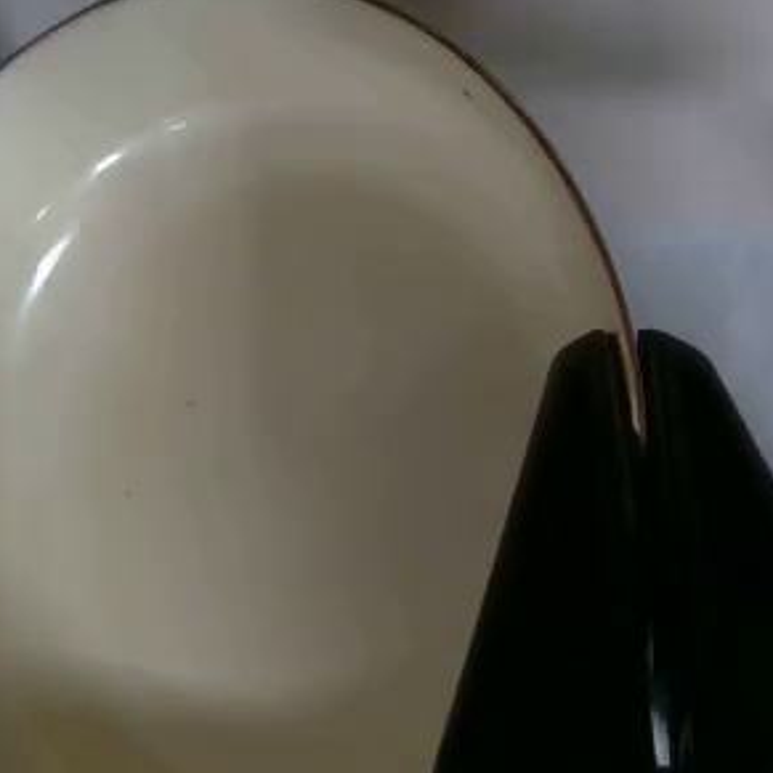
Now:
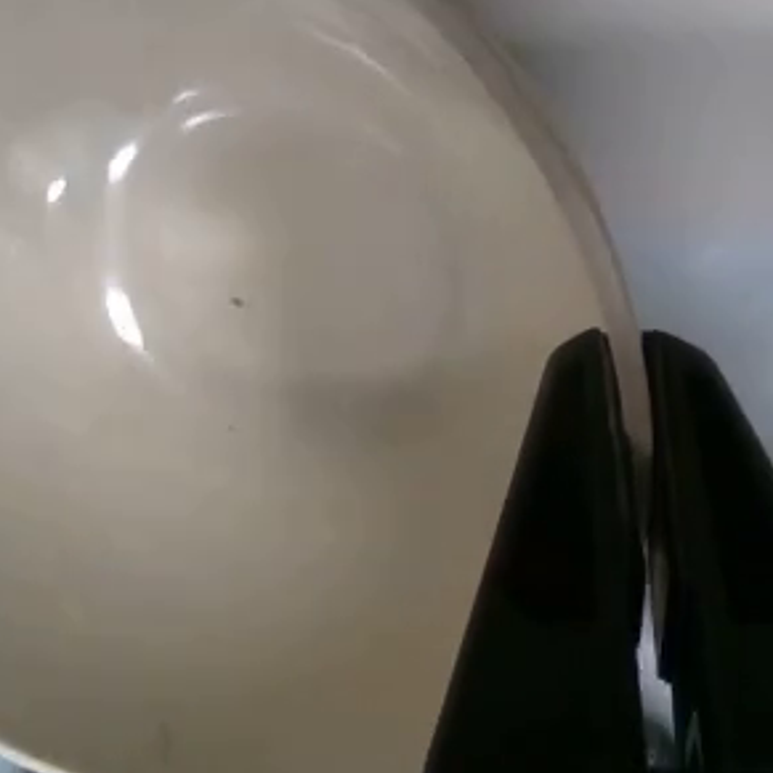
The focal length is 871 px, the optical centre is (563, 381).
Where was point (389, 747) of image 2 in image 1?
out of view
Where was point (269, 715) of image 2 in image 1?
out of view
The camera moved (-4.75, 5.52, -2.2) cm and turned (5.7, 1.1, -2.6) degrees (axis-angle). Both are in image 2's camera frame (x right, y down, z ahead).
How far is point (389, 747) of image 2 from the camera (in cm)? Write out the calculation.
Match in image 1: out of view, so can't triangulate
Depth ~ 15.5 cm
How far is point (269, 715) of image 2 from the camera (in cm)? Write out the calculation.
Match in image 1: out of view, so can't triangulate
Depth ~ 16.8 cm
